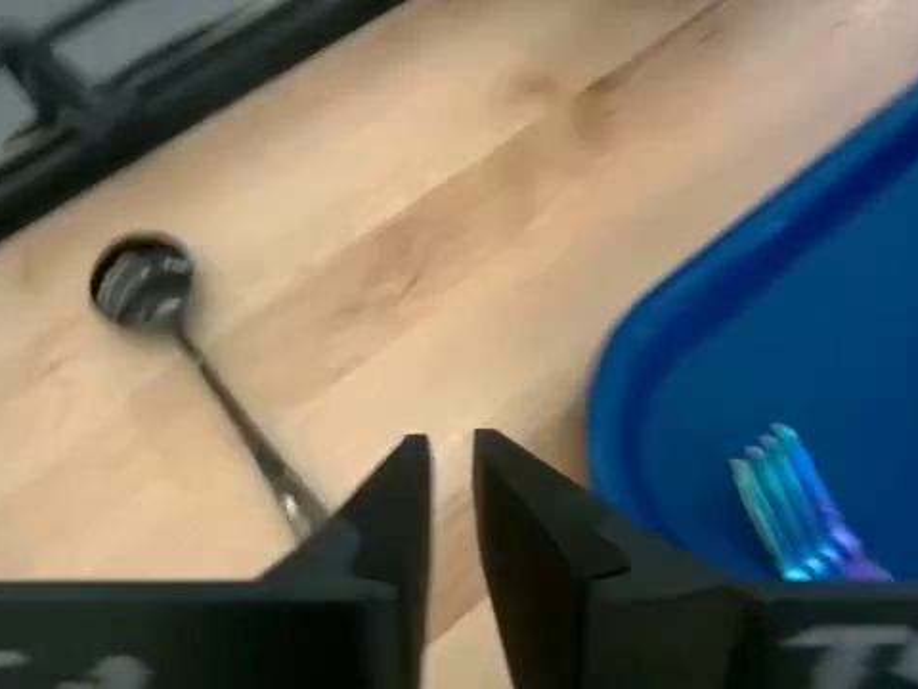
If the next step is backing off from the fork near [813, 546], which way, left or right in the camera image, should the gripper head?
Options: left | right
left
Suppose the robot picks up the spoon near [142, 280], then the fork near [813, 546]. Which way does its hand move between the picks, right or left?
Options: right | left
right
A gripper heading camera-right to come level with the spoon near [142, 280] halts here. Which error is this, stopped short or overshot?
Options: overshot | stopped short
overshot
